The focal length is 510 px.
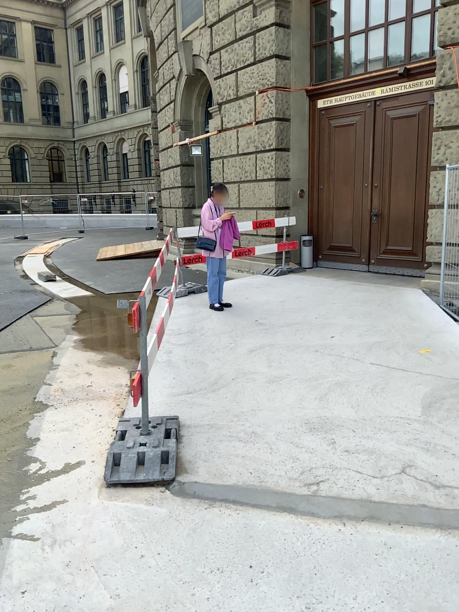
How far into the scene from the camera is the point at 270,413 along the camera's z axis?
12.1 ft

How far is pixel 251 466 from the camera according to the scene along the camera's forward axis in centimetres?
300

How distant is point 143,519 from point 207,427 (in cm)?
101

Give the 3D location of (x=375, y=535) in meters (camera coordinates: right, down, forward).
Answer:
(0.70, 1.11, 2.44)

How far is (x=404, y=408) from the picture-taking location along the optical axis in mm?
3723

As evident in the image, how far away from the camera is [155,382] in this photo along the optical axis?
4.30 m

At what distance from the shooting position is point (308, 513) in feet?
8.51

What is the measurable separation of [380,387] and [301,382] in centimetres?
63

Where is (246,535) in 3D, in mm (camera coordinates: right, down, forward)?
(75, 1104, 2428)

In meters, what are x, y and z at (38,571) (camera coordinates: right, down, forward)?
(-0.83, 1.15, 2.19)

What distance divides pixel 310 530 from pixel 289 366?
2.19 metres

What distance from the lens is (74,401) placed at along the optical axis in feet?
13.5

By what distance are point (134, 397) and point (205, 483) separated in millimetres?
686

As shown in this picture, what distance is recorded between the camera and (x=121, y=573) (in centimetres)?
216

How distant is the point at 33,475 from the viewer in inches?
117

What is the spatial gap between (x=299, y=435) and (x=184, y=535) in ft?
3.85

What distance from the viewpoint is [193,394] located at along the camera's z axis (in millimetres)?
4047
